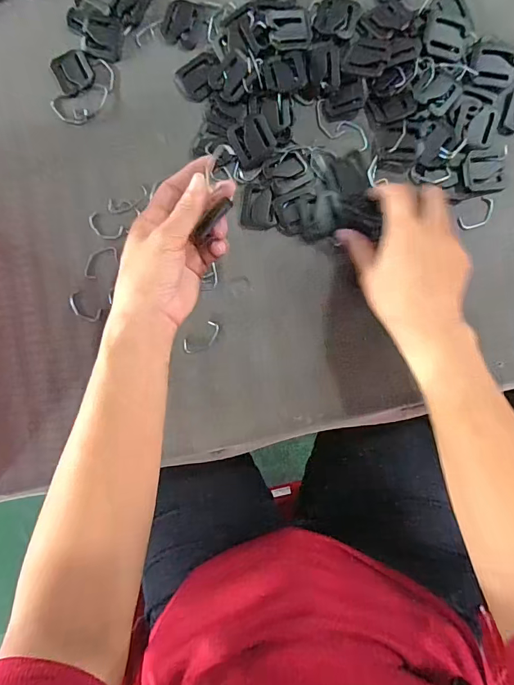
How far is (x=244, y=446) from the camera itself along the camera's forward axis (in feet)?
1.201

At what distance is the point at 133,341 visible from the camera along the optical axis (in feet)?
0.916

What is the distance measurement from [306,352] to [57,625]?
0.258 m

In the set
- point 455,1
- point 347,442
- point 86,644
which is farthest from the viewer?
point 347,442

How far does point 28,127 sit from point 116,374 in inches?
10.72

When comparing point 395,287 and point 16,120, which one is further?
point 16,120

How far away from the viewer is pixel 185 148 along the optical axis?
0.374 meters

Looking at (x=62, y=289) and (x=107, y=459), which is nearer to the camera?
(x=107, y=459)

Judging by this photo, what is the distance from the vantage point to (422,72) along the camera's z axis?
13.75 inches

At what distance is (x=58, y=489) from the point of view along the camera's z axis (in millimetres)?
267

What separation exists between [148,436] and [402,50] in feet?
1.238

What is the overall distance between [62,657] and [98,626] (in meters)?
0.022

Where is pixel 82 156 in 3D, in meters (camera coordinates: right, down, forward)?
(-0.161, -0.172, 0.379)

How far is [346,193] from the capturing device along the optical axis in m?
0.357

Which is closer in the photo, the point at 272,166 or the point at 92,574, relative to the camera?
the point at 92,574

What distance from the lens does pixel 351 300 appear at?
36.4 centimetres

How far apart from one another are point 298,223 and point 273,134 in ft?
0.265

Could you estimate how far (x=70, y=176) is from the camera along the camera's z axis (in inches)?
14.86

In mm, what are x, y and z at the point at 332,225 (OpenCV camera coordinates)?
(66, -102, 359)

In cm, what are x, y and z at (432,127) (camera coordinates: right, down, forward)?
(15.0, -18.3, 34.9)

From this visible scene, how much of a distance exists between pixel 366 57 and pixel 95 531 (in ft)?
1.394

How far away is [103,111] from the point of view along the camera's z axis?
0.383 meters

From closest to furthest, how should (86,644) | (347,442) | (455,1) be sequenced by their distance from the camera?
(86,644) < (455,1) < (347,442)
